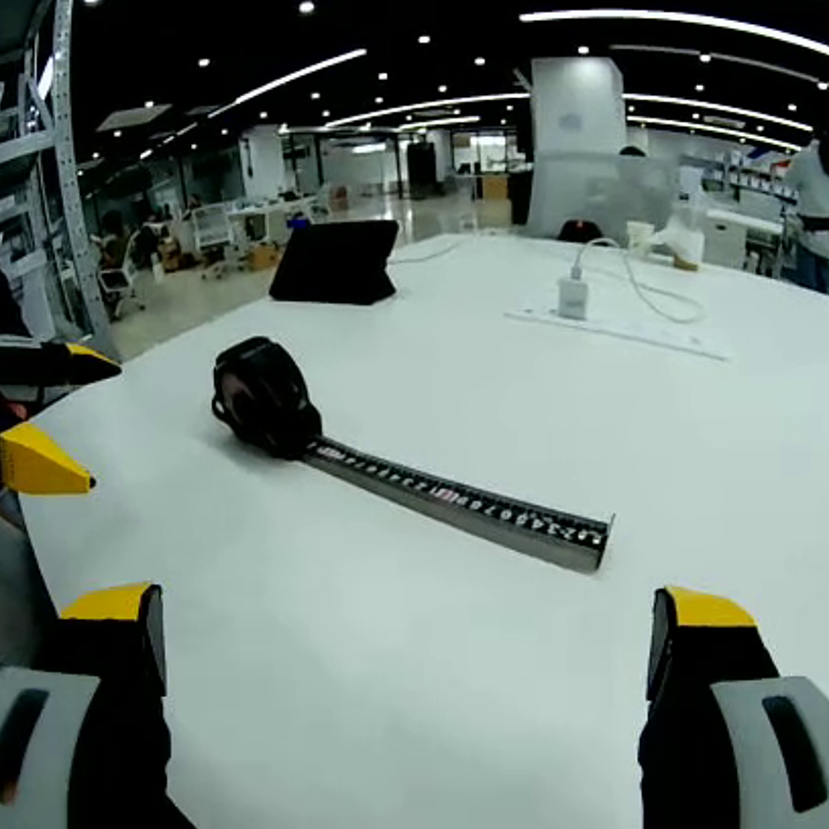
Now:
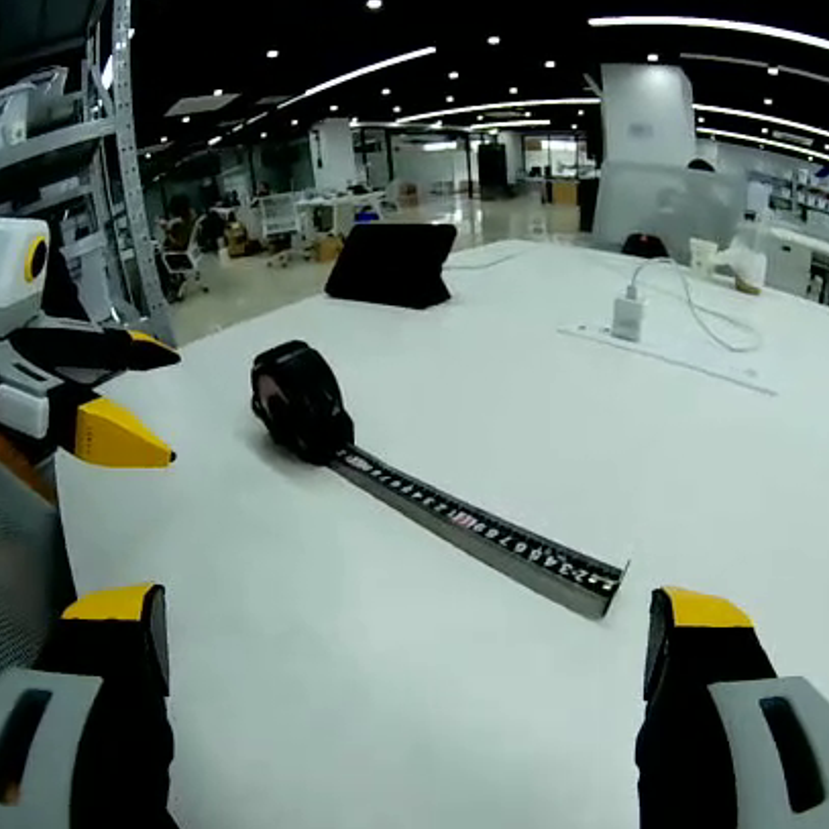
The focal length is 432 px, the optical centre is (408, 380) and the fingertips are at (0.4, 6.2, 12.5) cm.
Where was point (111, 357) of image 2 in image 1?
[51, 373]
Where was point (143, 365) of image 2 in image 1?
[83, 379]
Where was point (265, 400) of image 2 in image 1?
[230, 398]
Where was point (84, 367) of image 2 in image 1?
[25, 385]
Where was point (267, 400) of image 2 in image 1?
[232, 398]
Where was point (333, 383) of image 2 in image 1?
[298, 377]
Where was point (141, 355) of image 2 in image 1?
[81, 368]
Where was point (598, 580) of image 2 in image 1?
[587, 535]
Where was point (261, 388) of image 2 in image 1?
[225, 386]
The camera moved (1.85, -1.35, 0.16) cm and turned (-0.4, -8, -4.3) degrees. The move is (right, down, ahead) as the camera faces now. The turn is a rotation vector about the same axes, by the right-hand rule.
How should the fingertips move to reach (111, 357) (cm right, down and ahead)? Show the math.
In image 1: (51, 373)
Lens distortion: too large to triangulate
Estimated depth ≈ 24.3 cm
Right of the camera ≈ -20.2 cm
Down from the camera ≈ -1.6 cm
From the fingertips = (right, down, depth) − fingertips = (-20.2, -1.6, 24.3) − (0.4, 6.2, 12.5) = (-20.6, -7.8, 11.8) cm
Between the fingers? no
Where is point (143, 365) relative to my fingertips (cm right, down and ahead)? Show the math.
In image 1: (83, 379)
Lens distortion: too large to triangulate
Estimated depth ≈ 26.4 cm
Right of the camera ≈ -18.7 cm
Down from the camera ≈ -1.1 cm
From the fingertips = (right, down, depth) − fingertips = (-18.7, -1.1, 26.4) − (0.4, 6.2, 12.5) = (-19.1, -7.3, 13.9) cm
Between the fingers? no
